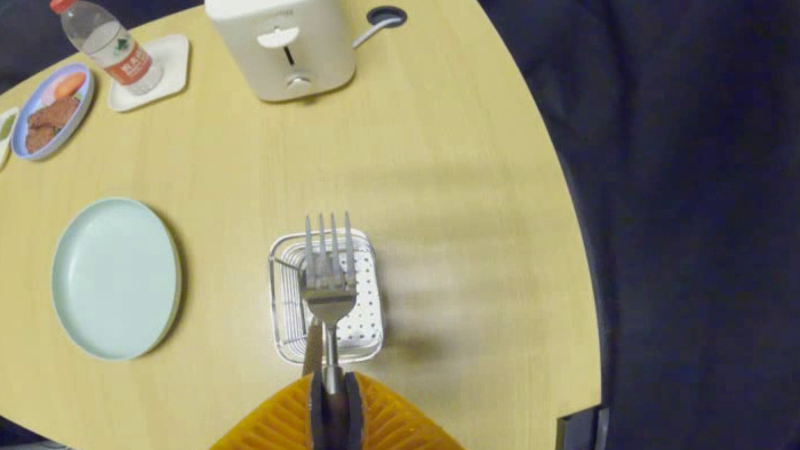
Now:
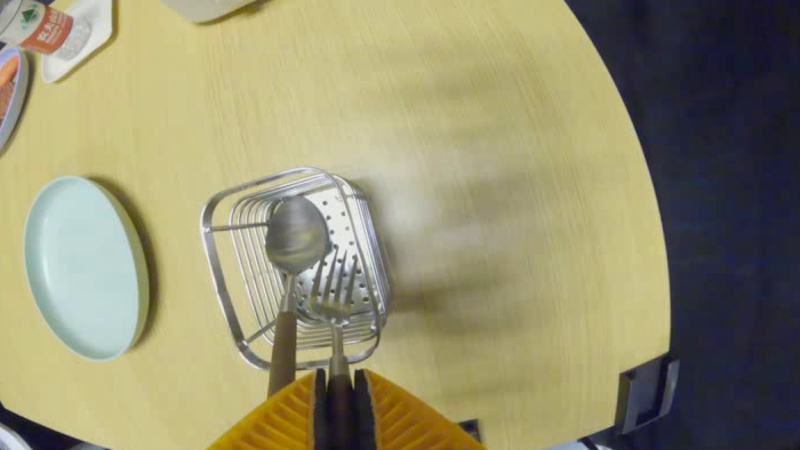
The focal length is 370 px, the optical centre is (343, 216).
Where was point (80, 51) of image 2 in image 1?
[150, 91]
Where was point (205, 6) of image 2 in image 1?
[276, 89]
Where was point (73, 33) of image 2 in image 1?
[149, 73]
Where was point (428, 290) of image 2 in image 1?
[408, 338]
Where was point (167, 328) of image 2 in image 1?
[181, 343]
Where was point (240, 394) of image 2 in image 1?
[235, 406]
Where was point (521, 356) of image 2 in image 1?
[475, 398]
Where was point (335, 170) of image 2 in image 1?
[354, 241]
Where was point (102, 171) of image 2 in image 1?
[154, 202]
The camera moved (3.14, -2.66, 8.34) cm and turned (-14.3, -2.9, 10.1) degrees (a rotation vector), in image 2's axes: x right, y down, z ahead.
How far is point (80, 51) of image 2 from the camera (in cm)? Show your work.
In image 1: (150, 91)
Lens distortion: too large to triangulate
Depth ≈ 32.0 cm
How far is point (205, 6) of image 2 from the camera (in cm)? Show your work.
In image 1: (276, 89)
Lens distortion: too large to triangulate
Depth ≈ 25.2 cm
